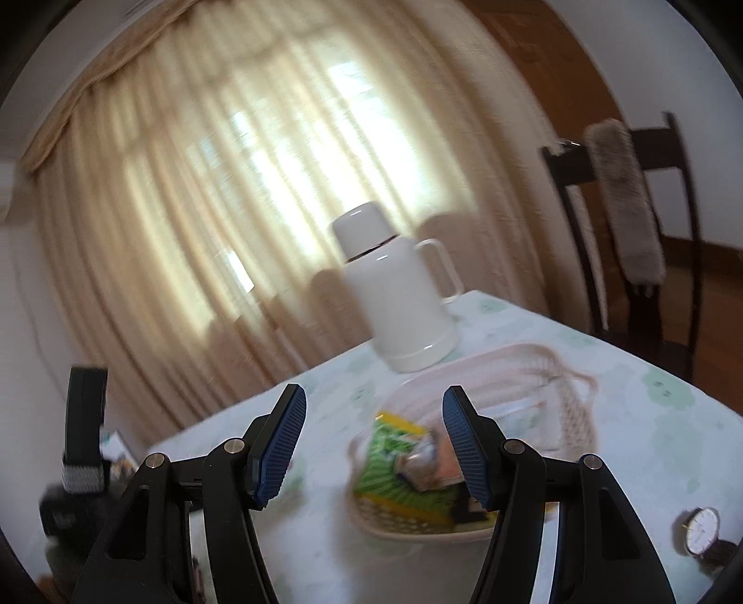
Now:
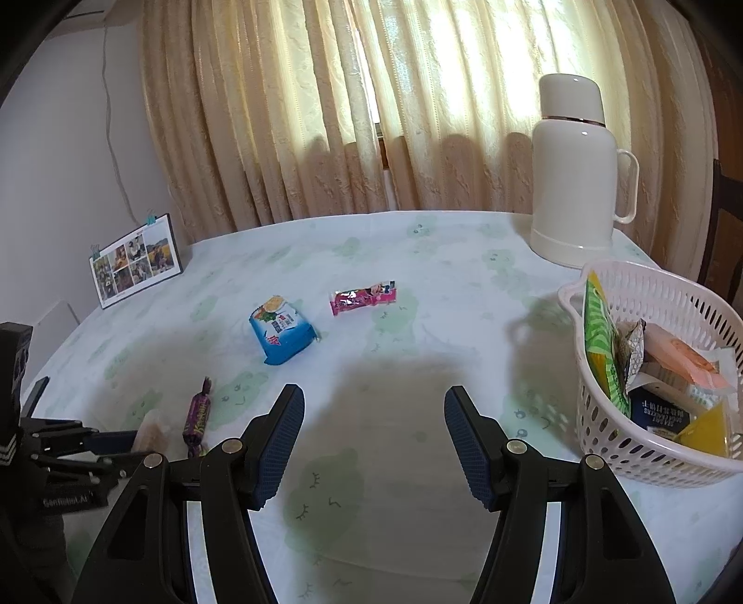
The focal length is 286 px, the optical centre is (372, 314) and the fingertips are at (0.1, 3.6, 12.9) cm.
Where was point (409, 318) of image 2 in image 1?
[302, 477]
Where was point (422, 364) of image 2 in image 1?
[313, 508]
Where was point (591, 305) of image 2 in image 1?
[373, 445]
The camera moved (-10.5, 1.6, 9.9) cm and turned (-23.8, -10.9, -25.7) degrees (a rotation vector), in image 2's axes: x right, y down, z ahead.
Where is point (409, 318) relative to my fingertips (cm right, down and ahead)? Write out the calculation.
Match in image 1: (302, 477)
Lens distortion: too large to triangulate
Depth ≈ 26.4 cm
Right of the camera = (x - centre x) · depth / focal length = (409 - 372) · 26.4 / 286 = 3.4 cm
Down from the camera = (y - centre y) · depth / focal length = (318 - 314) · 26.4 / 286 = 0.4 cm
Offset = (right, down, depth) - fingertips = (3.4, 0.4, 26.4) - (0.1, 3.6, 12.9) = (3.3, -3.2, 13.5) cm
Between the fingers? no
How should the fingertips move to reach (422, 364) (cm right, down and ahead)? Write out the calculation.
Match in image 1: (313, 508)
Lens distortion: too large to triangulate
Depth ≈ 21.4 cm
Right of the camera = (x - centre x) · depth / focal length = (422 - 372) · 21.4 / 286 = 3.7 cm
Down from the camera = (y - centre y) · depth / focal length = (364 - 314) · 21.4 / 286 = 3.7 cm
Offset = (right, down, depth) - fingertips = (3.7, 3.7, 21.4) - (0.1, 3.6, 12.9) = (3.6, 0.1, 8.5) cm
Between the fingers? no
